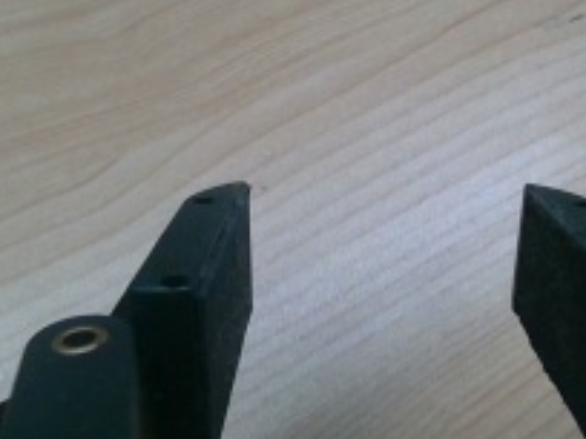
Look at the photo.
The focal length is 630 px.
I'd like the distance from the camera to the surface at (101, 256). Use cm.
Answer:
15.9
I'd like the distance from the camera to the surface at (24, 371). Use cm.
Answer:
6.5
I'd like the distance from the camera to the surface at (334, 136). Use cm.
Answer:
17.8
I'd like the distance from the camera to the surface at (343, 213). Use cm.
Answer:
16.5
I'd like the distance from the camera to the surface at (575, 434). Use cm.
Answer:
13.4
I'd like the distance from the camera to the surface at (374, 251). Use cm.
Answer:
15.9
